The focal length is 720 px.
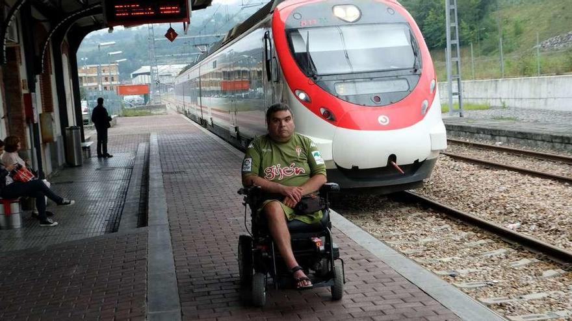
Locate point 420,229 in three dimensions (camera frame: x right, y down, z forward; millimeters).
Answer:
(1628, 832, 8703)

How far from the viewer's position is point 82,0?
582 inches

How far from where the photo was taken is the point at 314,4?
10.4 metres

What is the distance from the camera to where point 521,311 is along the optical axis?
5.61 metres

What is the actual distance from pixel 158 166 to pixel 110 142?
10.7 metres

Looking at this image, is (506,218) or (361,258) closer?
(361,258)

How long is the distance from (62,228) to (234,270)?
4148 millimetres

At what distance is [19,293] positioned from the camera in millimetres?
5930

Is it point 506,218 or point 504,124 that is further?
point 504,124

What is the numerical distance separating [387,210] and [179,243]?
3609 millimetres

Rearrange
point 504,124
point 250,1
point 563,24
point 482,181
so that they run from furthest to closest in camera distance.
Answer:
point 563,24
point 250,1
point 504,124
point 482,181

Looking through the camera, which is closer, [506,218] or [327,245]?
[327,245]

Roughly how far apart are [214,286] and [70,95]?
16413mm

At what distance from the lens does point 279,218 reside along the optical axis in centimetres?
497

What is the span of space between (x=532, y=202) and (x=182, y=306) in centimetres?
617

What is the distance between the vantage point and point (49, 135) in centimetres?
1507

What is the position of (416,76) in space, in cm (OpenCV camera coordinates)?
(178, -115, 983)

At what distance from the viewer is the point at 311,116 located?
942cm

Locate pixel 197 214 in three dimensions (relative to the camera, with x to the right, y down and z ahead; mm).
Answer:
(-1114, 686, 9055)

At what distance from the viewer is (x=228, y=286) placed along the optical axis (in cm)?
573

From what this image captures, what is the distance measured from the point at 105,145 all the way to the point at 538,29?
1317 inches

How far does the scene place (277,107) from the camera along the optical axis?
5340 mm

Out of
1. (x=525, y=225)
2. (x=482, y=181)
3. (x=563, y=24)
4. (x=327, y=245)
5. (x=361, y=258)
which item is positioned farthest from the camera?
(x=563, y=24)
